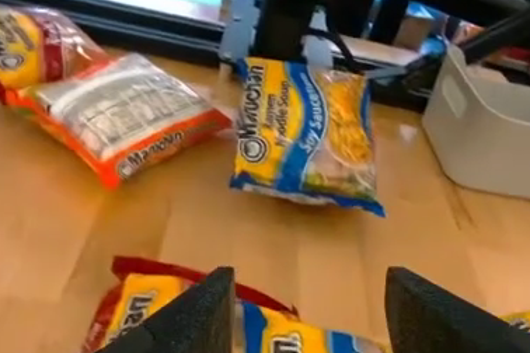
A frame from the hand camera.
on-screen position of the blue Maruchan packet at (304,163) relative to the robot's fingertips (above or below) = above
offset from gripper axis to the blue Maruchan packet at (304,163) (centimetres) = right 1.6, down 2.7
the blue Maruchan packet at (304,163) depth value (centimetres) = 32.2
